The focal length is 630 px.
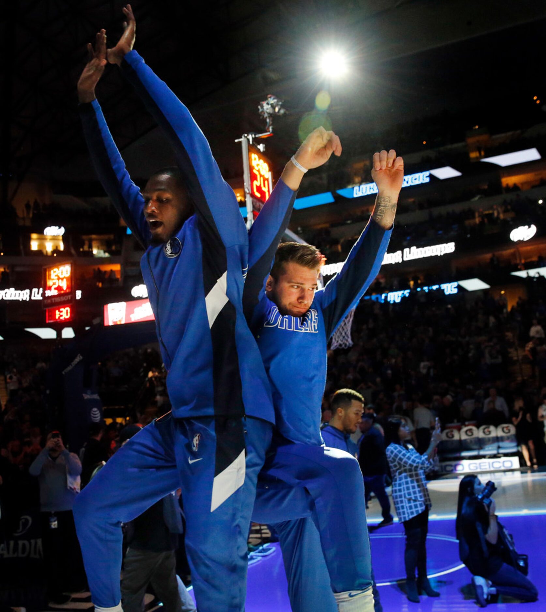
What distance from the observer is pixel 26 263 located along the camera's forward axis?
31.8 meters

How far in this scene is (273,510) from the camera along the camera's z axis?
7.11ft

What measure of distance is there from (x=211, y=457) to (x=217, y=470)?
0.14 feet

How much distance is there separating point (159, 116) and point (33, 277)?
32.3 m

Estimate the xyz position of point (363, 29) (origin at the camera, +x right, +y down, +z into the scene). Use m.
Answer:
(3.15, -9.67, 21.88)

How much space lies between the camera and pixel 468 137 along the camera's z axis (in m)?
28.2

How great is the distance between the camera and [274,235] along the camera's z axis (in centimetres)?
212

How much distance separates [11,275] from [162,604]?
1106 inches

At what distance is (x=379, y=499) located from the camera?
31.6ft

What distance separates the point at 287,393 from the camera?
2180mm

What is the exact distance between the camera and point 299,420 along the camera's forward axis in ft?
7.13

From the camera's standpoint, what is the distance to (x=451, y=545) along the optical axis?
810 centimetres

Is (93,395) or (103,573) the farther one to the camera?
(93,395)

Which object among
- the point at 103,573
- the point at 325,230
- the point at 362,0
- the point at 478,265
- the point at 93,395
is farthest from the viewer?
the point at 325,230

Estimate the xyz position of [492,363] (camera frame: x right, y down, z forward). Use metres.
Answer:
(6.05, 1.58, 17.28)

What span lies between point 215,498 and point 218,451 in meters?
0.14

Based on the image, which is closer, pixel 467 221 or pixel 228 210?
pixel 228 210

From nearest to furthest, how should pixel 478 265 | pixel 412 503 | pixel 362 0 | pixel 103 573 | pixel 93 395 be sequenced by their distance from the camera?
pixel 103 573 < pixel 412 503 < pixel 93 395 < pixel 362 0 < pixel 478 265

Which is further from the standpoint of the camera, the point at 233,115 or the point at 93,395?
the point at 233,115

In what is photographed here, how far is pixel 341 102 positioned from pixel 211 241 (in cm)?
2647

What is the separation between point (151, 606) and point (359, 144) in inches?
986

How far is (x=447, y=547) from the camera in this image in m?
7.99

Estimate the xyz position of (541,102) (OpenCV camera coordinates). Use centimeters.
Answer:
(1103, -836, 2575)
